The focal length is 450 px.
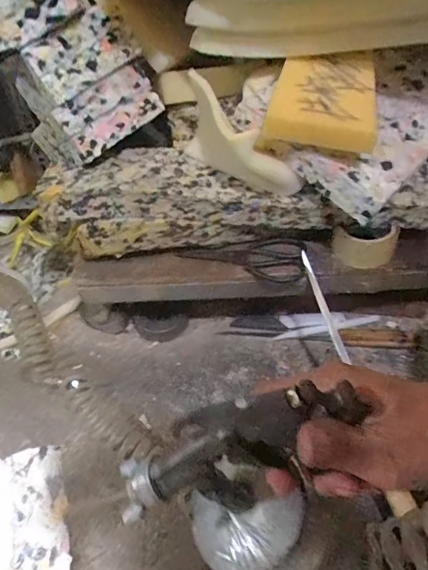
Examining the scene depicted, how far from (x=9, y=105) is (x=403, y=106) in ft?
2.340

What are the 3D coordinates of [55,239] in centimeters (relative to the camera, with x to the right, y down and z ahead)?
(-38.8, -11.1, 108.9)

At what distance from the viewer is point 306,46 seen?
72.3 cm

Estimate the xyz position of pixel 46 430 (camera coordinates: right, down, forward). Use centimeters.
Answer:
(-27.9, 24.2, 74.3)

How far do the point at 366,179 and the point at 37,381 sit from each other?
0.662 metres

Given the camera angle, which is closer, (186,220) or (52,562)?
(52,562)

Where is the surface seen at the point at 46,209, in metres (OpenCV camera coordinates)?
(-0.265, -0.120, 0.706)

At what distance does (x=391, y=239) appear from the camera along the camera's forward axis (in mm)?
703

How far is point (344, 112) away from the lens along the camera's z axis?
0.600 m

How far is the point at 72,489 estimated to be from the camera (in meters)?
0.684

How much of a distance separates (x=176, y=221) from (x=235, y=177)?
0.118m

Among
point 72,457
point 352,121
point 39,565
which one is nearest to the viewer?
point 39,565

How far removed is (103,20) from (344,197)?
1.436 ft

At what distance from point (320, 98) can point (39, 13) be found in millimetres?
400

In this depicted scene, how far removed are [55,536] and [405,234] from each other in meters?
0.652

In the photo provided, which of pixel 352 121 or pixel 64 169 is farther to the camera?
pixel 64 169

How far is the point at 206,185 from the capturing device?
692 mm

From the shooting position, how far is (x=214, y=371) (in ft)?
2.588

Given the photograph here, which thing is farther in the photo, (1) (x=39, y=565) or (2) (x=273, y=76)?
(2) (x=273, y=76)

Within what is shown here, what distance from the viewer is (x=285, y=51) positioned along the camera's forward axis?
74.5 cm

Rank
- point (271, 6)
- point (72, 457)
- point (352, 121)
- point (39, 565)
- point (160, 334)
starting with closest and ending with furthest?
point (39, 565), point (352, 121), point (271, 6), point (72, 457), point (160, 334)

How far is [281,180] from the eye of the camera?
2.200 ft

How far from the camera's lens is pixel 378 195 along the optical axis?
630 millimetres
